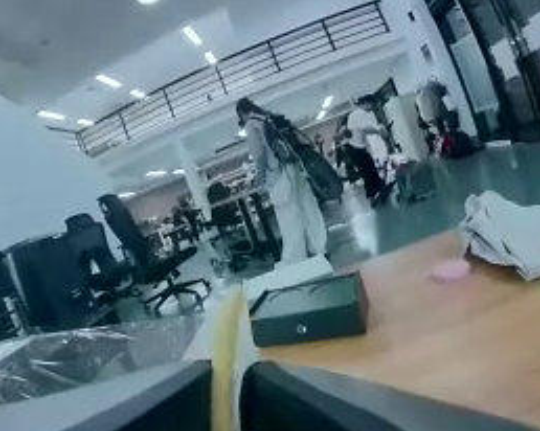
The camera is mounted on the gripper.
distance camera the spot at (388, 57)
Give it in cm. roughly 595.2 cm
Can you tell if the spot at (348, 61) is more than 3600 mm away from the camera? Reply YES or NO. YES
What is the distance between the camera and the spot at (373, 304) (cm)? roughly 68.2 cm
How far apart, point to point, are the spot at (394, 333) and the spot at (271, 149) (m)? roughly 2.067 m
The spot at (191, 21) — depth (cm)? roughly 608.0 cm
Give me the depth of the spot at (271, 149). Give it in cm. roughly 247.0 cm
